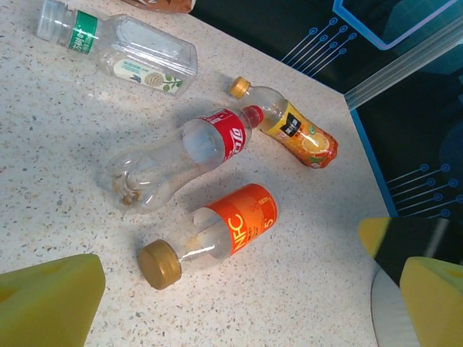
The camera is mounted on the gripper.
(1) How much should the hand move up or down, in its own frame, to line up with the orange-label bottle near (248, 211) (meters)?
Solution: 0.116 meters down
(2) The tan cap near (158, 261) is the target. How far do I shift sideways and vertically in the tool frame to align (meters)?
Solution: 0.076 meters left, then 0.113 meters down
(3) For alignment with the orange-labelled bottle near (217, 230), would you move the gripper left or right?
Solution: left
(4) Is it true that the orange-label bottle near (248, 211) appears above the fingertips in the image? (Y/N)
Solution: Y
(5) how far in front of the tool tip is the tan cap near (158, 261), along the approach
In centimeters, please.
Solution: 11.4 centimeters
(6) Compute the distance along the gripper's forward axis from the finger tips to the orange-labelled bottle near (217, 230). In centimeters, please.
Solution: 15.5 centimeters
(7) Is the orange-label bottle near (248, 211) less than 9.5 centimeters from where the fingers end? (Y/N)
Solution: N
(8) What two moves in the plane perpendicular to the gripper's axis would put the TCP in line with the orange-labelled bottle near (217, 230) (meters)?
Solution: 0.032 meters left, then 0.114 meters down
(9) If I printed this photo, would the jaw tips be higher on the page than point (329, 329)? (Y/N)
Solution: Y
